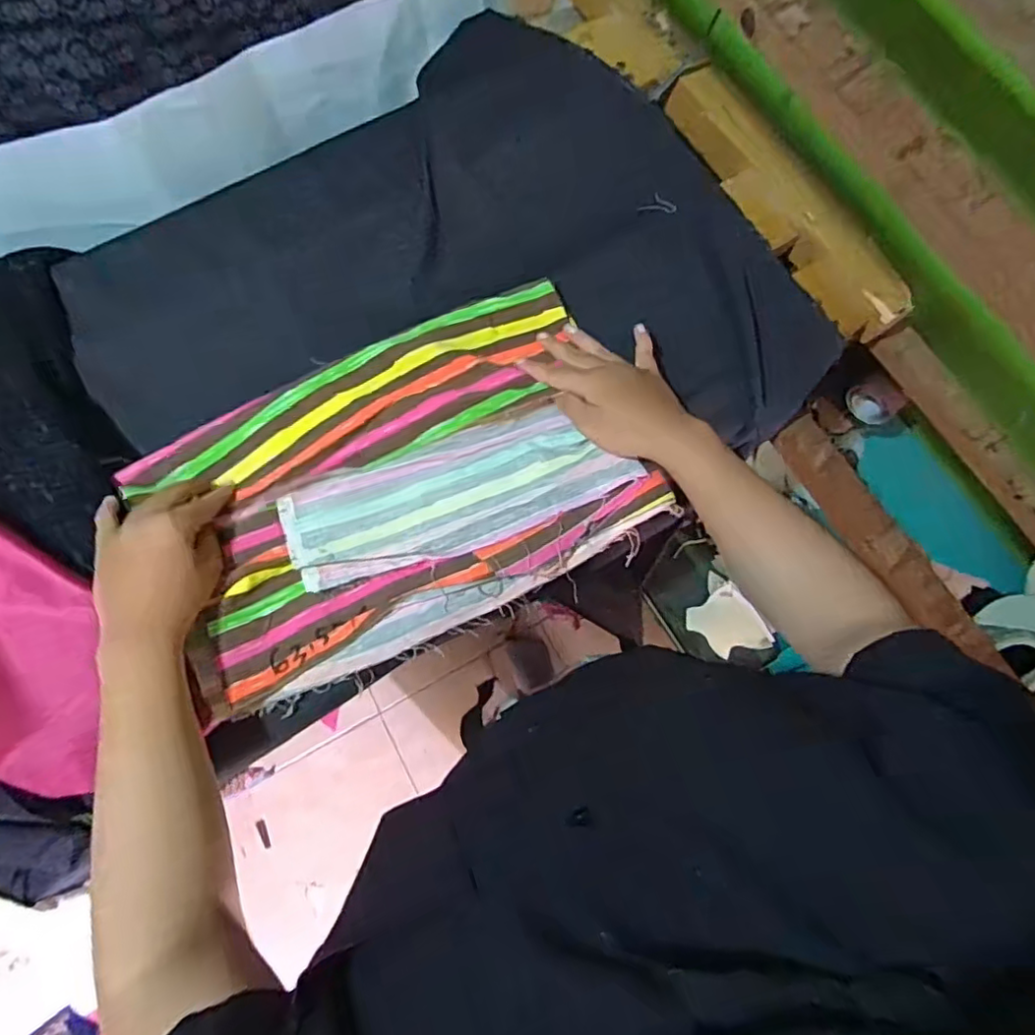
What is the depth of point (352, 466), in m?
0.470
